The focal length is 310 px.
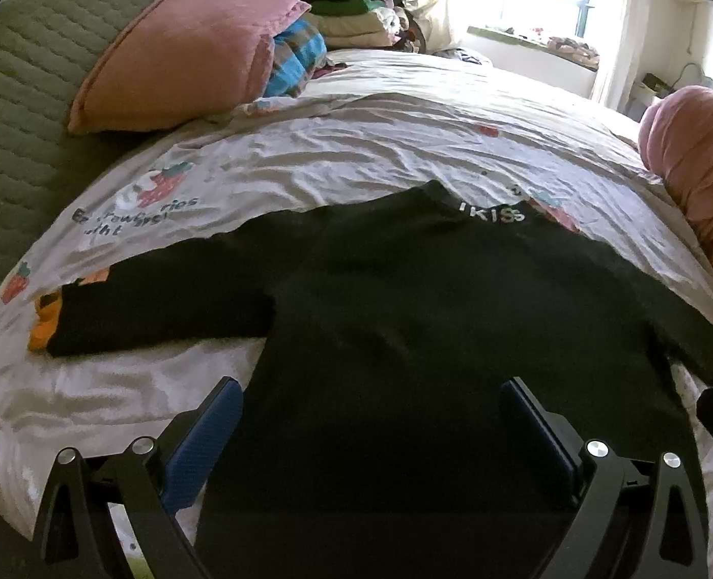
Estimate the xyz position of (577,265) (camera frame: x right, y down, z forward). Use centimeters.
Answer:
(25.3, -2.9, 29.4)

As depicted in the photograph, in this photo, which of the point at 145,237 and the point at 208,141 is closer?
the point at 145,237

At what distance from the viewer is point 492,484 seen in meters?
0.156

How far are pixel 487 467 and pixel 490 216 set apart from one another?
0.278m

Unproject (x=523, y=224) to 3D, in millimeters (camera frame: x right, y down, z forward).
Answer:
(204, -81, 340)

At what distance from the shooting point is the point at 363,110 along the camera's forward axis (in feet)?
1.751

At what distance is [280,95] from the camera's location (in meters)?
0.556

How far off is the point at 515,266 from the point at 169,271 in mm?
357

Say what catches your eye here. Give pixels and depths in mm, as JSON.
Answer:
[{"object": "black sweater", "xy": [419, 327], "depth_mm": 244}, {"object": "pink pillow", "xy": [180, 57], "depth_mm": 416}, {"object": "bed", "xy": [368, 140], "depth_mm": 469}]

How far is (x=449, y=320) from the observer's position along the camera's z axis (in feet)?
0.818

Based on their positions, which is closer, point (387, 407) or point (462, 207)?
point (387, 407)

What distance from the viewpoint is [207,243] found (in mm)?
308

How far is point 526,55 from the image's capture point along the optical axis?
5.887 ft

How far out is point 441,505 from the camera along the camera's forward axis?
0.487 ft

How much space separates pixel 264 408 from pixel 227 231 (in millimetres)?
222

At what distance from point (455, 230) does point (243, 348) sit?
0.245m

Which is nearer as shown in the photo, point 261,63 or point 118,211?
point 118,211

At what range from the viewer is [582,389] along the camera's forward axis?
0.659ft
